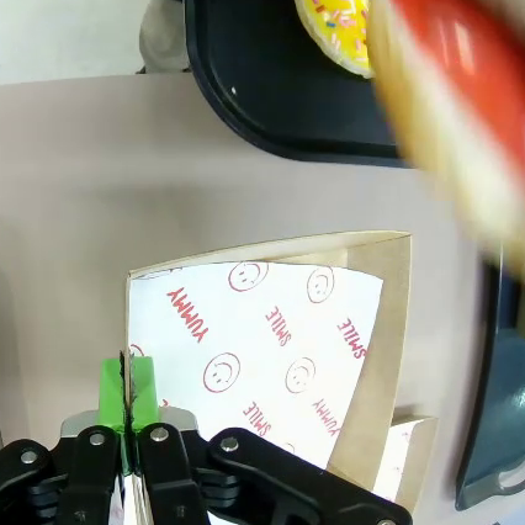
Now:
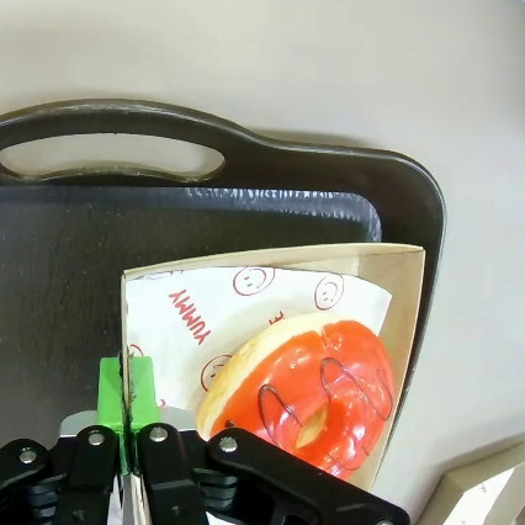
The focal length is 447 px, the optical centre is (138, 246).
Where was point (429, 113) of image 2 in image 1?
out of view
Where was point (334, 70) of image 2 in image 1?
out of view
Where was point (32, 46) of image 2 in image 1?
out of view
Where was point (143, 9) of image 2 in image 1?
out of view
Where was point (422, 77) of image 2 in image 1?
out of view
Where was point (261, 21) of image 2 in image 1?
out of view
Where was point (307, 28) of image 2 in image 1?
out of view
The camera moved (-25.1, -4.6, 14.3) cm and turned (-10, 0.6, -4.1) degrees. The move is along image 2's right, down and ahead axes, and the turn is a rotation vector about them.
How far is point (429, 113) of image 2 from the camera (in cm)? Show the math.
Same point in image 1: out of view, so can't triangulate
Depth ≈ 17.8 cm
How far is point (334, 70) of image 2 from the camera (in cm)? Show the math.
Same point in image 1: out of view, so can't triangulate
Depth ≈ 17.2 cm
